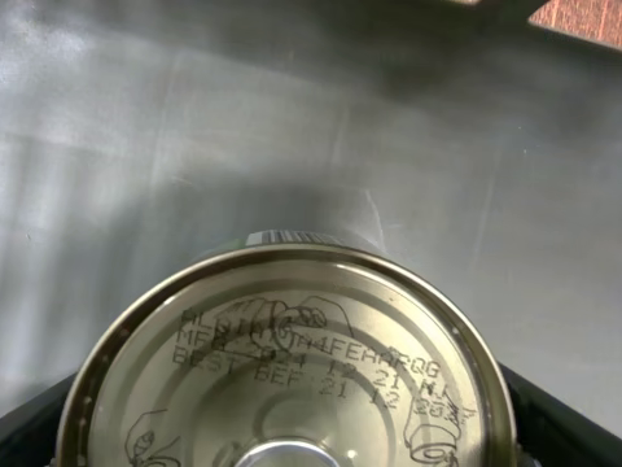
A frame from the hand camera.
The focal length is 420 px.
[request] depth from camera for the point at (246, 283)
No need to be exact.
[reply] Close to 0.07 metres.
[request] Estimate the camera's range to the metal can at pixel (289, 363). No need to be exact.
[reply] 0.07 metres, roughly.
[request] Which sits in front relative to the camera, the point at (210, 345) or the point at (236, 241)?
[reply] The point at (210, 345) is nearer the lens.
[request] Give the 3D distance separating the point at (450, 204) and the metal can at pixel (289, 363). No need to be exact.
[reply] It's about 0.06 metres.
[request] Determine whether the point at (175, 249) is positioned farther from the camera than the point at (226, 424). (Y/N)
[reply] Y
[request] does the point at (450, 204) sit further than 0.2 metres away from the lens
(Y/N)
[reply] N
